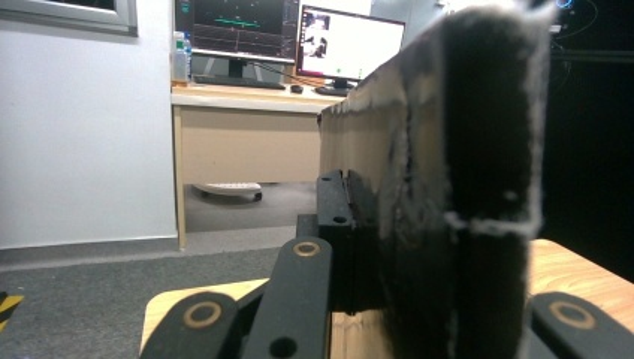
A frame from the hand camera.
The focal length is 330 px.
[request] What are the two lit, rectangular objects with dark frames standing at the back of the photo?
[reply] computer monitors
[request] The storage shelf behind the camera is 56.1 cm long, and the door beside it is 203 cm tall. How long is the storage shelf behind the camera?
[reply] The storage shelf is 56.1 cm long.
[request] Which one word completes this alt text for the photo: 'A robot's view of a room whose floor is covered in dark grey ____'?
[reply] carpet
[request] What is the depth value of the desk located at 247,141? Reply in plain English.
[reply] The depth is 144 cm.
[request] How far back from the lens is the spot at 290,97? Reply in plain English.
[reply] Approximately 147 cm.
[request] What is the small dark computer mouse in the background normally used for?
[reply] moving an on-screen cursor
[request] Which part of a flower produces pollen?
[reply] the anther
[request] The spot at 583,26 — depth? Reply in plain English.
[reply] Close to 120 cm.
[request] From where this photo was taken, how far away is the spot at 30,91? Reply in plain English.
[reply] 111 cm or so.
